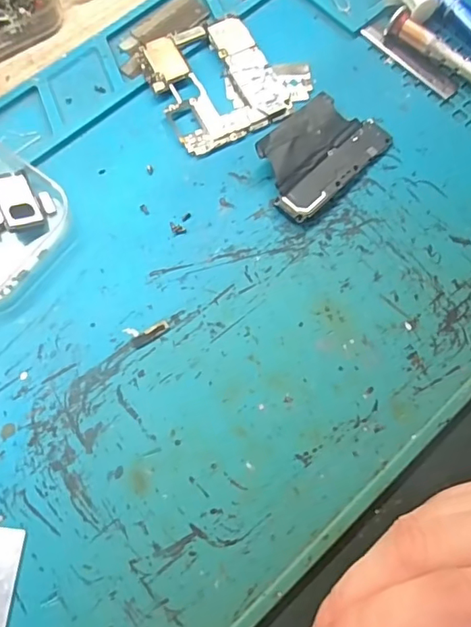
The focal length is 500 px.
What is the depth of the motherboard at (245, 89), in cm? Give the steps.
Opposite edges: (178, 137), (310, 72)
Physical size ~ 7.3 cm
Size in pixels = sqrt((310 - 178)**2 + (137 - 72)**2) = 147 px
Distance from the camera = focal length * physical size / size in pixels = 500 * 7.3 / 147 = 24.8 cm
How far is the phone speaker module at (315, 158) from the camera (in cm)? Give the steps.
Opposite edges: (278, 208), (374, 121)
Physical size ~ 6.1 cm
Size in pixels = sqrt((374 - 278)**2 + (208 - 121)**2) = 130 px
Distance from the camera = focal length * physical size / size in pixels = 500 * 6.1 / 130 = 23.5 cm
